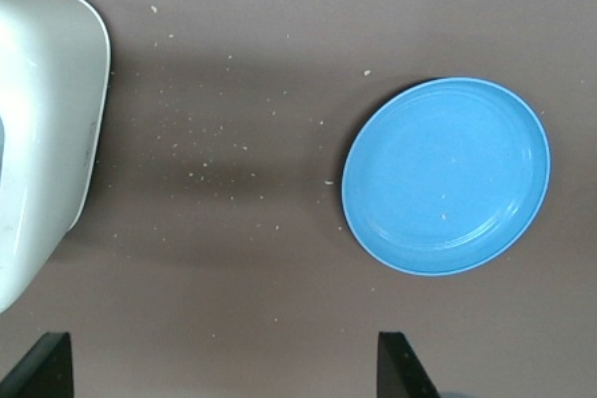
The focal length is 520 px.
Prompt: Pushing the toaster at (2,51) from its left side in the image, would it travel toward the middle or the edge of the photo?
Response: the middle

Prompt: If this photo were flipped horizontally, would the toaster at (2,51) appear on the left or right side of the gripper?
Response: right

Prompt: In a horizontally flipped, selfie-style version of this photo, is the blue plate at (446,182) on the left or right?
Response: left

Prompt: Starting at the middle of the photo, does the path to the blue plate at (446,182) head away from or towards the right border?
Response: towards

